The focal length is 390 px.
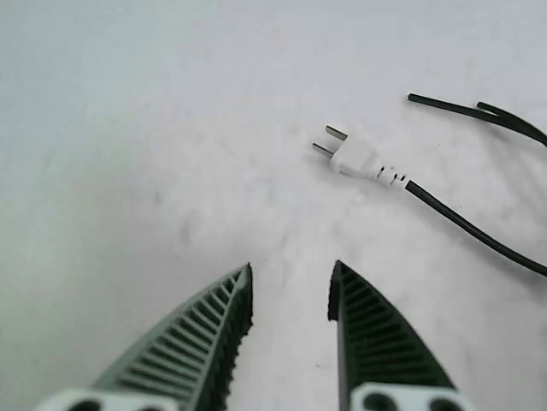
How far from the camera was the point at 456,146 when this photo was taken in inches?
7.26

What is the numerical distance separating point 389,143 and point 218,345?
0.135m

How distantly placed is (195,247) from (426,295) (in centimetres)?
10.3

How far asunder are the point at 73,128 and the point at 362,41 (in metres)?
0.161

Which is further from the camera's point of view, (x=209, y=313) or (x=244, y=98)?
(x=244, y=98)

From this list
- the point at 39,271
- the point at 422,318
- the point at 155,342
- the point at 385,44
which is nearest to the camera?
the point at 155,342

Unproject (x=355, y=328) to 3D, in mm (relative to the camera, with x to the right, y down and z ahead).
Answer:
(23, 33, 100)

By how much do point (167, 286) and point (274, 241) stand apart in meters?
0.052

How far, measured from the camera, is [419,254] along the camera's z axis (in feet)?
0.555

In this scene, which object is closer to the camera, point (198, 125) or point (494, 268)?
point (494, 268)

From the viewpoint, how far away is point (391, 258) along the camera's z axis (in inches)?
6.68

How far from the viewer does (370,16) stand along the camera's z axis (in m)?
0.213

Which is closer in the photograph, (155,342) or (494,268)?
(155,342)

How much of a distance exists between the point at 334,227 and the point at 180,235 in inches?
2.81

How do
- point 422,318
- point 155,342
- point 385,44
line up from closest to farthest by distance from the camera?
point 155,342 → point 422,318 → point 385,44

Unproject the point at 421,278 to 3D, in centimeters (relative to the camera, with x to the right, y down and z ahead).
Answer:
(6.7, 3.3, 16.6)

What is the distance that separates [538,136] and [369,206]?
0.084 meters

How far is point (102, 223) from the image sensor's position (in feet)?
0.616

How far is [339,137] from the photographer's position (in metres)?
0.188

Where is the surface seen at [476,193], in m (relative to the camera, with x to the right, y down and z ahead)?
(0.095, -0.003, 0.176)

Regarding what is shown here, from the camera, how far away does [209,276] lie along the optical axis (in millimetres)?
174

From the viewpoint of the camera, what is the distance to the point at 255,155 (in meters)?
0.192

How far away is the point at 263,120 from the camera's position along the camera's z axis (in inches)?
7.82
